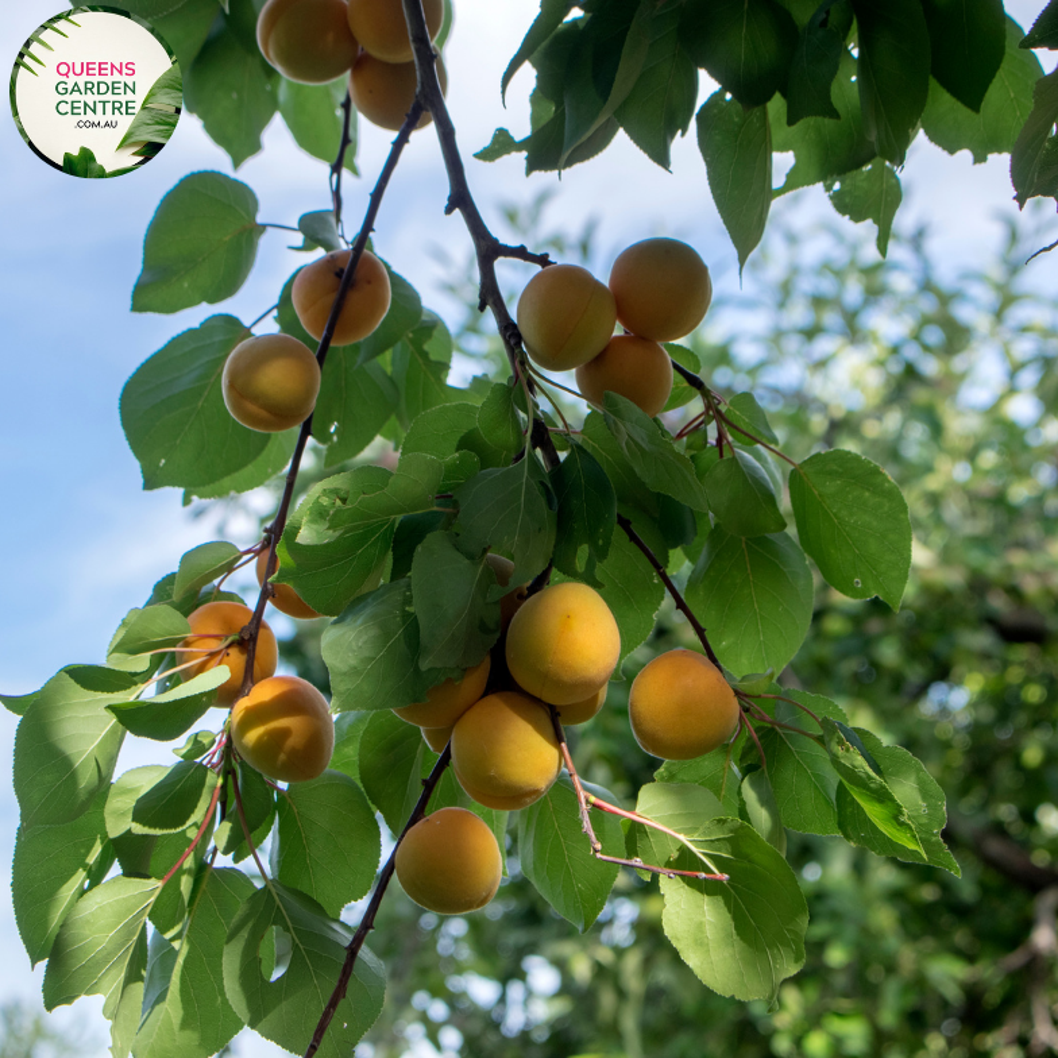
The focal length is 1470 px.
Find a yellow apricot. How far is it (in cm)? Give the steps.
Pixel: (563, 644)
Edge pixels: (544, 701), (583, 585)
Span in the image = sqrt((583 - 544)^2 + (701 - 585)^2) = 122 px
Actual span: about 4.2 cm
Distance = focal length * actual span / span in the image = 1470 * 4.2 / 122 = 50.6 cm
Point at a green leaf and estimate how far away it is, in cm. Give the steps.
Pixel: (54, 875)
Edge pixels: (30, 962), (100, 791)
Span in the image = sqrt((100 - 30)^2 + (962 - 791)^2) = 185 px
Actual span: about 7.4 cm
Distance = focal length * actual span / span in the image = 1470 * 7.4 / 185 = 58.8 cm
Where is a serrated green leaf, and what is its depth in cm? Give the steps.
Pixel: (853, 524)
Edge pixels: (817, 455), (896, 607)
Span in the image = sqrt((896 - 817)^2 + (607 - 455)^2) = 171 px
Actual span: about 7.4 cm
Distance = focal length * actual span / span in the image = 1470 * 7.4 / 171 = 63.6 cm
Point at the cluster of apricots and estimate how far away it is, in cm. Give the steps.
Pixel: (628, 300)
Edge pixels: (528, 352), (711, 285)
Span in the image = sqrt((711 - 528)^2 + (352 - 285)^2) = 195 px
Actual span: about 8.0 cm
Distance = focal length * actual span / span in the image = 1470 * 8.0 / 195 = 60.3 cm
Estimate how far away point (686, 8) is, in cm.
61.7
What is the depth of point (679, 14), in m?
0.626
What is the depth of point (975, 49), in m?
0.622
